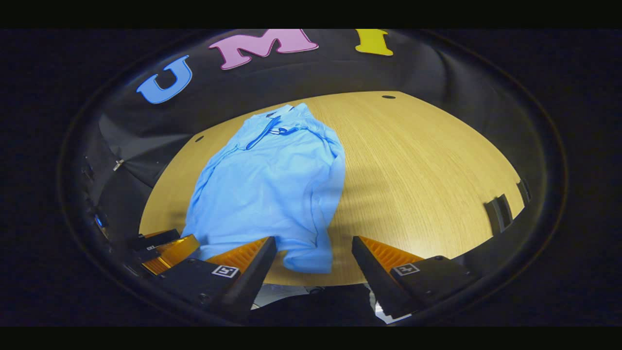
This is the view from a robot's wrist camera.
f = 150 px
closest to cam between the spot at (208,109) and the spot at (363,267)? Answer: spot at (363,267)
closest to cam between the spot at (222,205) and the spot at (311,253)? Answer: spot at (311,253)
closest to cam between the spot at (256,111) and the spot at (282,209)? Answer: spot at (282,209)
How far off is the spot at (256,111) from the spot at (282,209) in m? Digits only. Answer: 0.604
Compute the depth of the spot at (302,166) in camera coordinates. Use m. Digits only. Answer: 0.256
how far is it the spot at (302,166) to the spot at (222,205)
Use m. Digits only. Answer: 0.170
